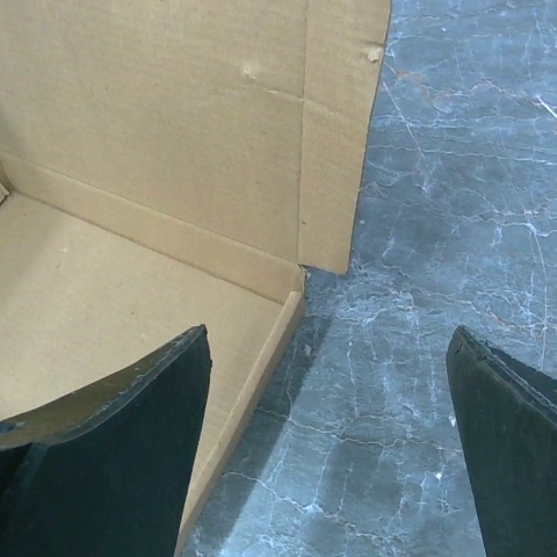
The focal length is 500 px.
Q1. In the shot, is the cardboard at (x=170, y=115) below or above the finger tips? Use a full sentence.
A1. In the shot, the cardboard at (x=170, y=115) is above the finger tips.

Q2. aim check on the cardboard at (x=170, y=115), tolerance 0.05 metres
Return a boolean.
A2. False

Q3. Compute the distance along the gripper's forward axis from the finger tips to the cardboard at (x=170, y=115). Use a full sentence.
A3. The remaining forward travel before the fingers are even with the cardboard at (x=170, y=115) is 0.093 metres.

